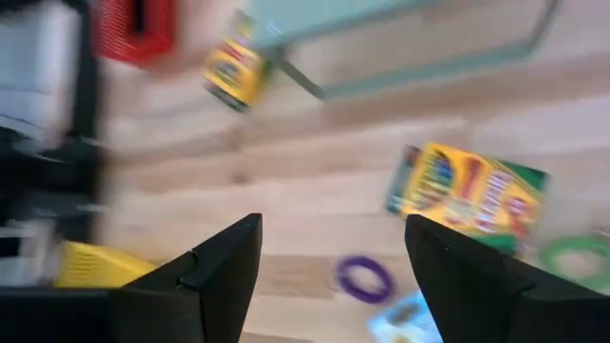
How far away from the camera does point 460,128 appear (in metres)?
0.301

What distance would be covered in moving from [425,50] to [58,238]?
0.616 m

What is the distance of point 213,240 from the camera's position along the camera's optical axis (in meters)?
0.081

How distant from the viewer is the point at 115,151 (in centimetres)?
50.5

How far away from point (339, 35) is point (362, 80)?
0.065 metres

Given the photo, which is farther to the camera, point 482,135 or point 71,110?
point 71,110

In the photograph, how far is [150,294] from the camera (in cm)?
4.4

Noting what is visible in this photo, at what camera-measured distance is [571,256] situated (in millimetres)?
254

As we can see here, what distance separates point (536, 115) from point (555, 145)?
31 millimetres

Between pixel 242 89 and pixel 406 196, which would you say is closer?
pixel 406 196

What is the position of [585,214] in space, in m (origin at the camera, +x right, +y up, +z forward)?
(0.233, -0.034, 0.255)

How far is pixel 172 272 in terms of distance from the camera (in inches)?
2.50

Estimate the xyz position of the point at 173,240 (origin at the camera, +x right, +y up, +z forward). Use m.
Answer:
(-0.184, -0.094, 0.432)

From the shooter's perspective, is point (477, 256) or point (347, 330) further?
point (347, 330)

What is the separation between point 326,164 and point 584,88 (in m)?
0.243

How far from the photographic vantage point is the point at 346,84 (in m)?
0.355

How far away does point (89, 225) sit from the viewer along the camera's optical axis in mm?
501

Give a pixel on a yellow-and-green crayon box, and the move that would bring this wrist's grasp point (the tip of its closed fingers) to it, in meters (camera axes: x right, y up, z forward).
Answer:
(469, 194), offset (0.127, 0.001, 0.150)
